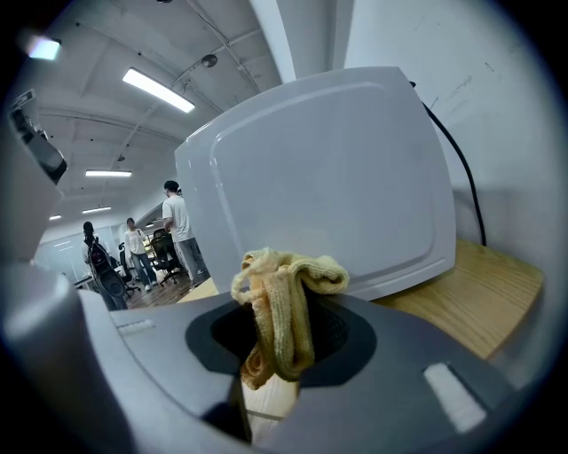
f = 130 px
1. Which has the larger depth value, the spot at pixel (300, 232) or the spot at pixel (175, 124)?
spot at pixel (175, 124)
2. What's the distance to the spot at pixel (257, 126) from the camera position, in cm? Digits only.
10.8
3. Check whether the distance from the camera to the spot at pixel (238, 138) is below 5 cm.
no
